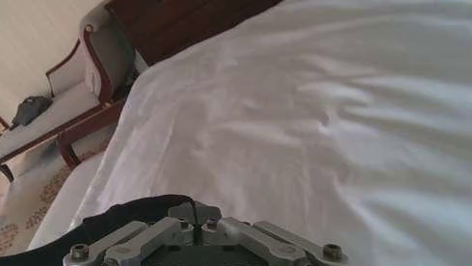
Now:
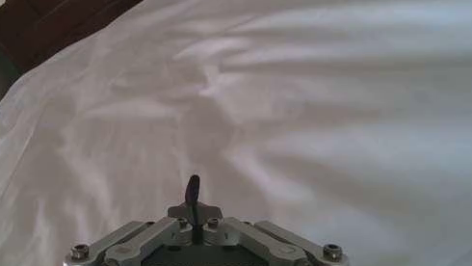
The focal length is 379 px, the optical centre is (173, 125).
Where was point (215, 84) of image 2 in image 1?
[335, 125]
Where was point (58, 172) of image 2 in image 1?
[198, 172]
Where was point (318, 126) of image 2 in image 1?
[419, 189]
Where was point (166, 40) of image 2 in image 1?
[291, 68]
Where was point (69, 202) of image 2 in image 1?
[211, 200]
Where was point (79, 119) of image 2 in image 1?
[212, 128]
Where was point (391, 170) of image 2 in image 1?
[470, 237]
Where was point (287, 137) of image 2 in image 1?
[393, 191]
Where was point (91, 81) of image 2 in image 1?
[222, 93]
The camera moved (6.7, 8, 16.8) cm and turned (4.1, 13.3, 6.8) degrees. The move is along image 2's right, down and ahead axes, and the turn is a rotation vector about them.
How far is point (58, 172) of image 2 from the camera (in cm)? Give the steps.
In image 1: (198, 172)
Lens distortion: small
Corrected for the turn = (198, 172) rotated by (-4.1, -13.3, -6.8) degrees = (117, 202)
Shift in x = 117 - 58 = 59 px
Pixels from centre = 117 - 173 = -56 px
Depth = (focal length * move right - pixels from centre * move ahead) / shift = (379 * 6.7 - (-56) * 16.8) / 59 = (2539.3 - (-940.8)) / 59 = 3480.1 / 59 = 59.0 cm
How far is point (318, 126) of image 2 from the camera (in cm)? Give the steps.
In image 1: (419, 189)
Lens distortion: small
Corrected for the turn = (419, 189) rotated by (-4.1, -13.3, -6.8) degrees = (317, 187)
Shift in y = 187 - 126 = 61 px
Pixels from centre = 187 - 125 = 62 px
Depth = (focal length * move down - pixels from centre * move ahead) / shift = (379 * 8 - 62 * 16.8) / 61 = (3032 - 1041.6) / 61 = 1990.4 / 61 = 32.6 cm
